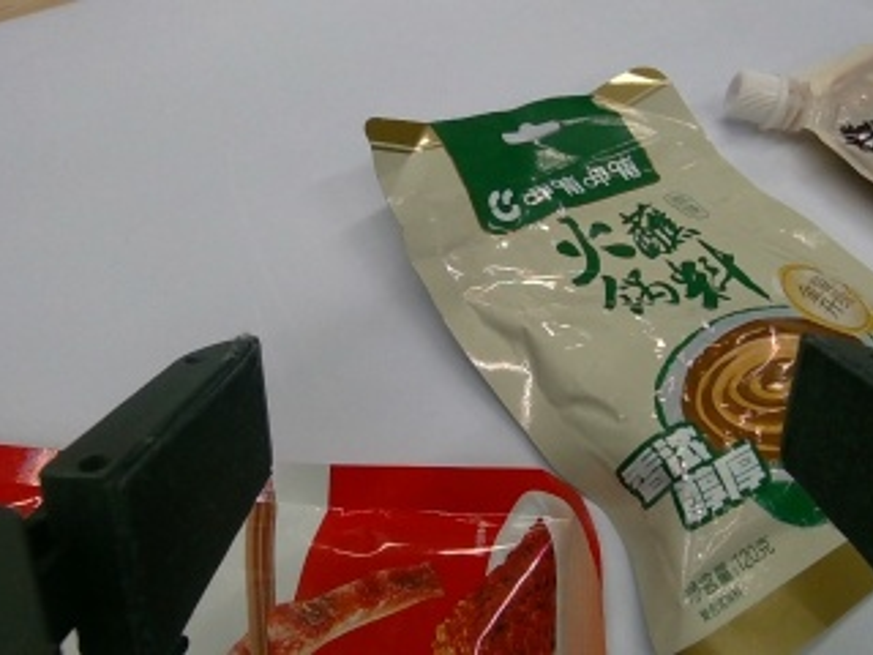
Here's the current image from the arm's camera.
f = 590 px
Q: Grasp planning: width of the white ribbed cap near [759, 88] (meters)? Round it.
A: 0.02 m
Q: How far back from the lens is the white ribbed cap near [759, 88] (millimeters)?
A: 222 mm
